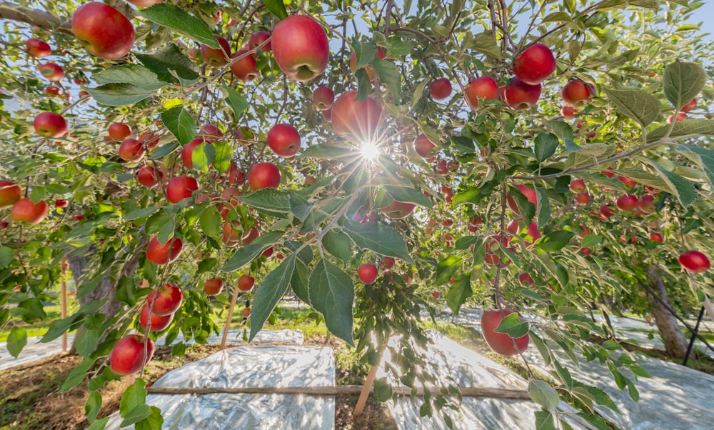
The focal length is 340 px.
The depth of the tree trunk seen at (666,317) is 379 centimeters.
The tree trunk seen at (666,317) measures 22 centimeters across.
The wooden stake seen at (340,389) measures 4 centimeters across.
